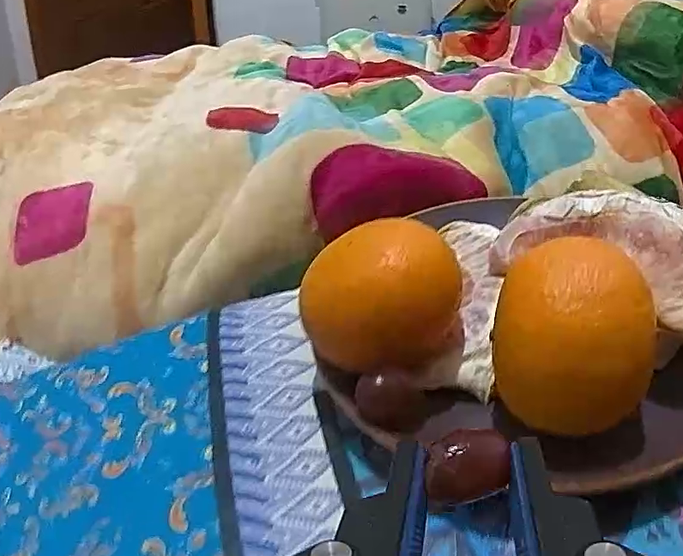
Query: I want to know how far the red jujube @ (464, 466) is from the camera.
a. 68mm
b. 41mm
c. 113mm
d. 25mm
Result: c.
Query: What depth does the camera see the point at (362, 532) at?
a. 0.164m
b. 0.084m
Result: b.
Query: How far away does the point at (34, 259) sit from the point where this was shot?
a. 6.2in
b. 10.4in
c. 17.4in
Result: c.
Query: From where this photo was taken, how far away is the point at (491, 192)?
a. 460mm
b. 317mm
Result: a.
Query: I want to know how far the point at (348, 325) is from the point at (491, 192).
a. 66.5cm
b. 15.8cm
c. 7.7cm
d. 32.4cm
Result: d.
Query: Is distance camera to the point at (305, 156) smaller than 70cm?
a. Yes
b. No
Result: a.
